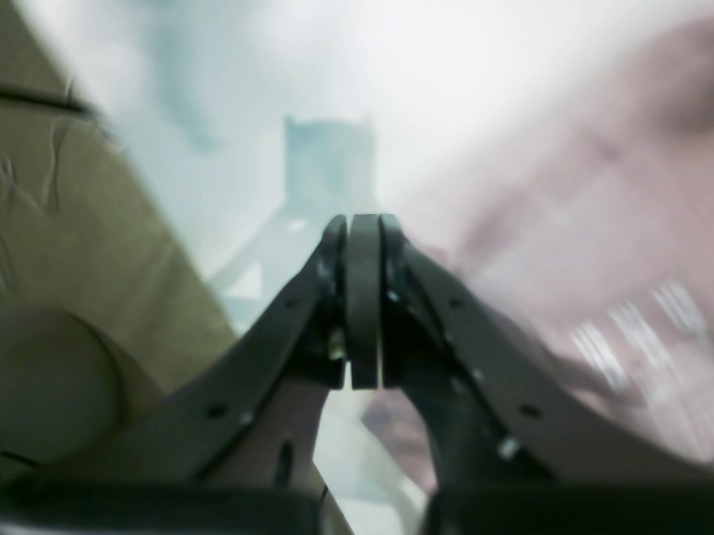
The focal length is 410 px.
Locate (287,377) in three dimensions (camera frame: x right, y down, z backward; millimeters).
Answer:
(-11, 18, -69)

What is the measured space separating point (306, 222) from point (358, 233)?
66mm

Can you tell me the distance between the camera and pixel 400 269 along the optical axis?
9.5 cm

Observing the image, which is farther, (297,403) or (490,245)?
(490,245)

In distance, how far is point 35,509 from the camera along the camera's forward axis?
0.130ft

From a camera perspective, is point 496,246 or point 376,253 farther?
point 496,246

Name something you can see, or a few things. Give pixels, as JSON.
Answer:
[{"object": "T-shirt", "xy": [666, 260]}]

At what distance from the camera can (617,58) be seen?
117 millimetres

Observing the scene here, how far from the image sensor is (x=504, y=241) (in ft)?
0.460

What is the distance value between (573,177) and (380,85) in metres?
0.073

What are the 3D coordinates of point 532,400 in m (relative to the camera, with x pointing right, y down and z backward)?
(0.026, 0.020, -0.058)

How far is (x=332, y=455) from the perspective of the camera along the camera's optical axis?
18.1 cm

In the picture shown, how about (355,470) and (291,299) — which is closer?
(291,299)

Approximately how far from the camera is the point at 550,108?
12.5 cm

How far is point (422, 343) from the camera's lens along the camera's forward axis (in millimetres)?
83

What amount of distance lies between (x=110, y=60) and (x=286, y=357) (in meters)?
0.169

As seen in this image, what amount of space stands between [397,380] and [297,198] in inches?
3.57

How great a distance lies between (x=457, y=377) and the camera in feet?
0.225
